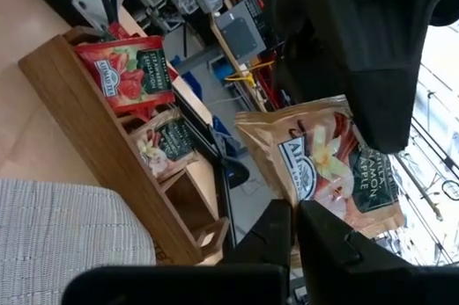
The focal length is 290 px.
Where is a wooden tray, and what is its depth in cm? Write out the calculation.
Location: (168, 204)
Edge pixels: (49, 41), (204, 258)
Span in pixels = √((204 − 49)² + (258 − 41)²) = 267 px
Physical span ≈ 23.9 cm
Depth = focal length × physical span / span in pixels = 290 × 23.9 / 267 = 26.0 cm
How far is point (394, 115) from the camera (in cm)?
10.8
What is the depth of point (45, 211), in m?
0.20
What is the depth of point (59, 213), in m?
0.21
